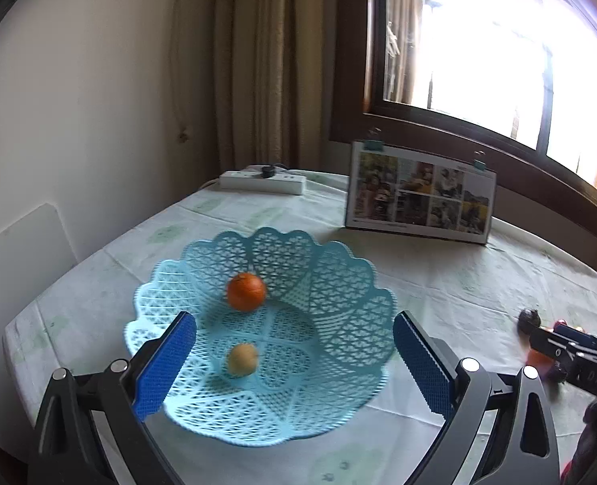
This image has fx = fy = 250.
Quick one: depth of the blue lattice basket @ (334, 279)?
24.5 centimeters
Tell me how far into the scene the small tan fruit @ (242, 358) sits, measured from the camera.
16.5 centimeters
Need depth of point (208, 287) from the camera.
24.0 centimeters
